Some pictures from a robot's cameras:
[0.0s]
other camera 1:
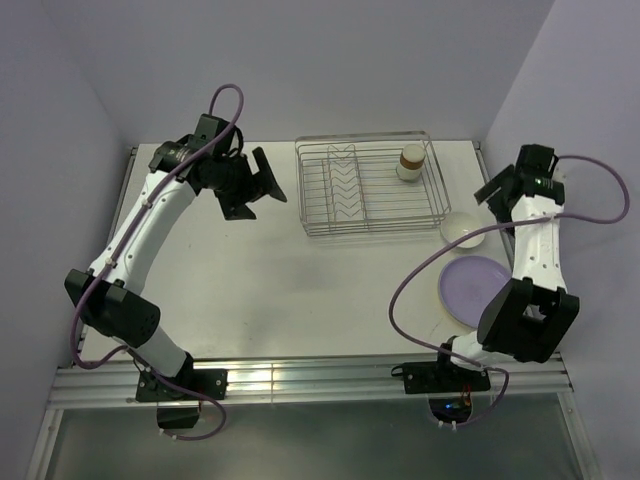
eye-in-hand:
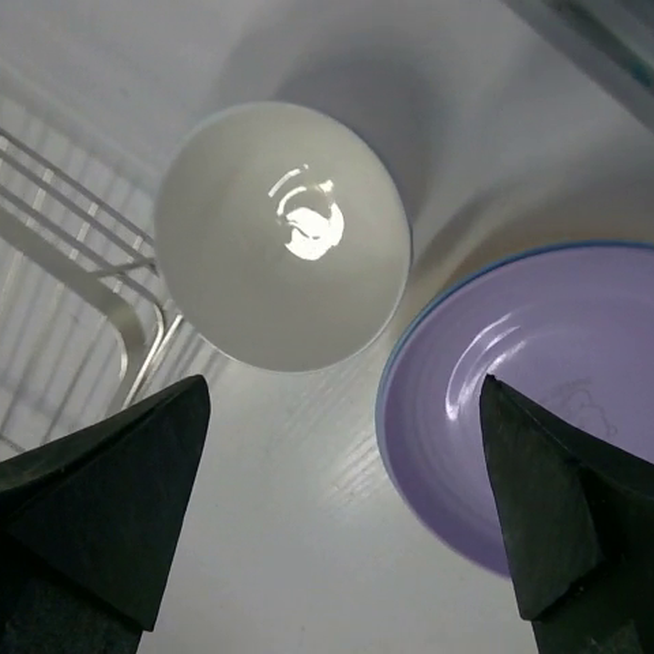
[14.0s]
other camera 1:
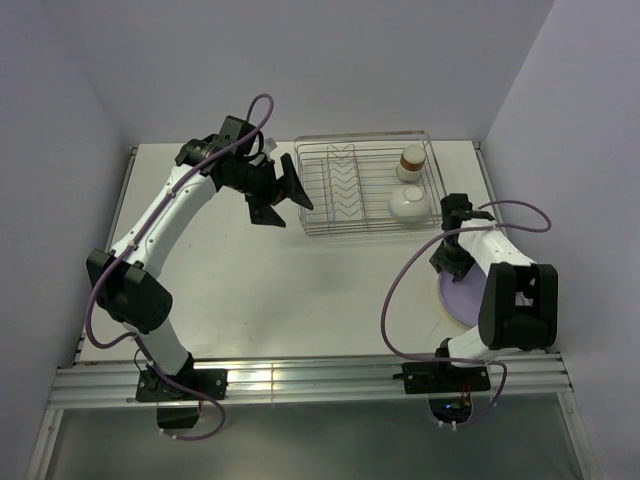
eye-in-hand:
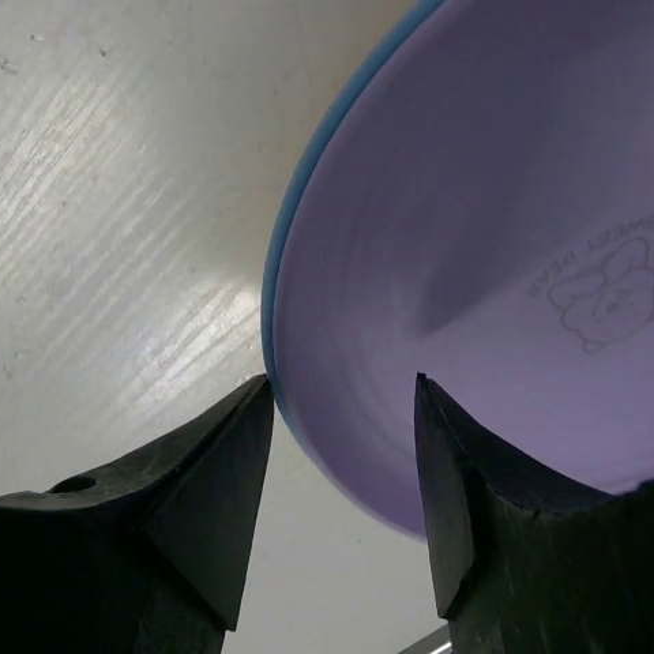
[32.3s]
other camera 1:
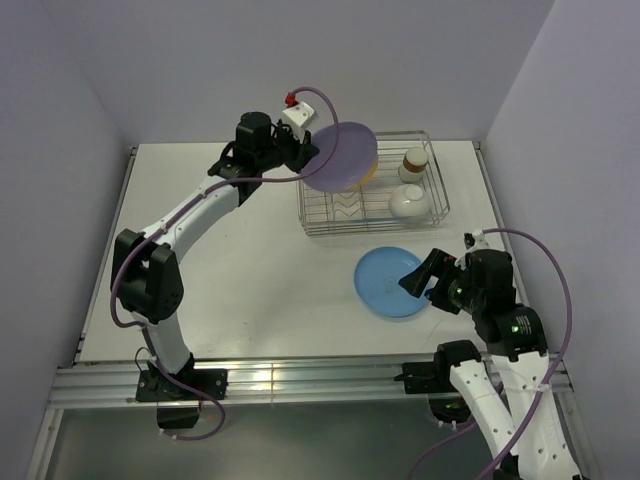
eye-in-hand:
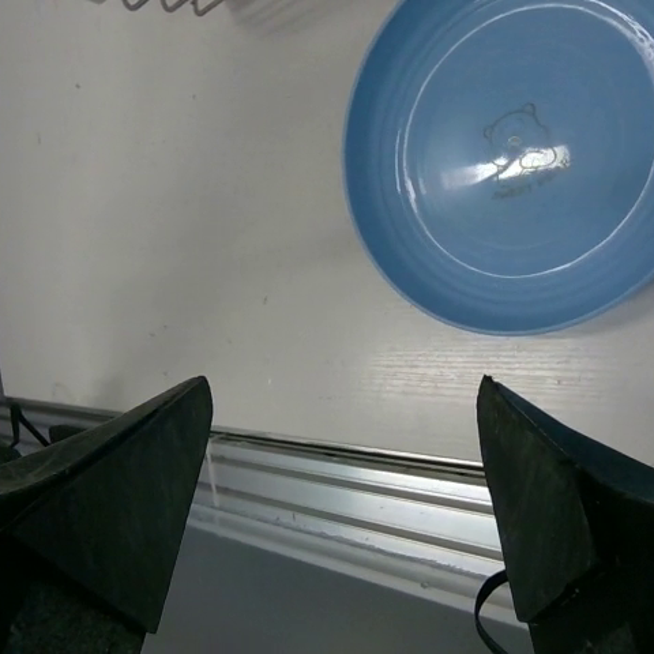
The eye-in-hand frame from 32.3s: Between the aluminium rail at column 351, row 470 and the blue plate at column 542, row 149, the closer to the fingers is the blue plate.
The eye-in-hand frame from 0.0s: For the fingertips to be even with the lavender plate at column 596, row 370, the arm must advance 0.069 meters.
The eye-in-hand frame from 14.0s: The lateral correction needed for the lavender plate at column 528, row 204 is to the right.
